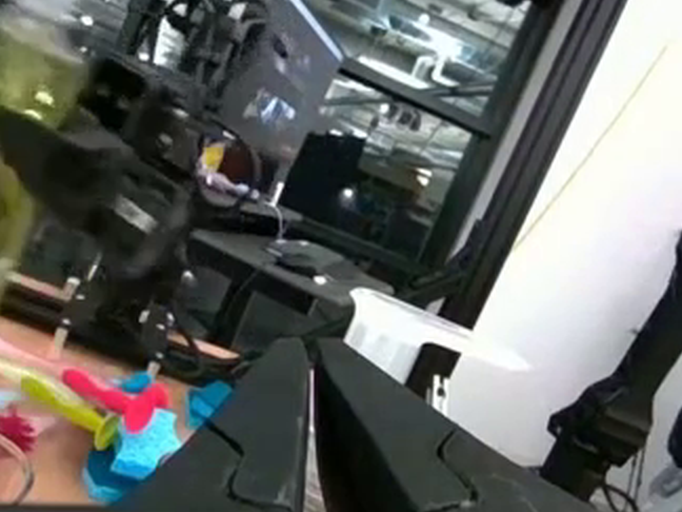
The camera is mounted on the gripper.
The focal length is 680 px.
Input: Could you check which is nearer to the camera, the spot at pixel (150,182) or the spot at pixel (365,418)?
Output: Looks like the spot at pixel (365,418).
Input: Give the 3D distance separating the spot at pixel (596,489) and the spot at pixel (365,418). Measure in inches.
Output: Best guess: 37.1 in.
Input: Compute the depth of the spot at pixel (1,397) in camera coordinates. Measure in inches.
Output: 19.5 in or so.
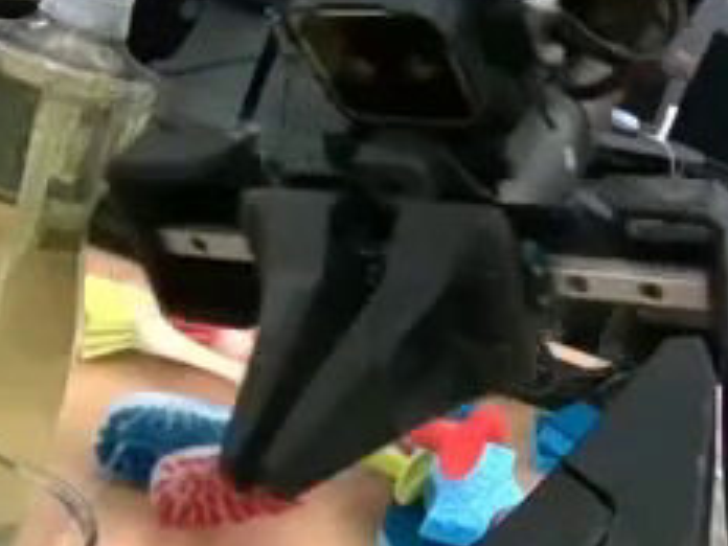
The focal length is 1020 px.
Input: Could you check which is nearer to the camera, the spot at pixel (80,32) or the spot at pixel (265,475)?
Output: Looks like the spot at pixel (265,475).
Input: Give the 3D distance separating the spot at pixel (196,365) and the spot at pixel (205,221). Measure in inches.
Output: Best guess: 13.8 in.
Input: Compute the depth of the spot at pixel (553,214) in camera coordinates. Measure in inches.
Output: 10.3 in or so.
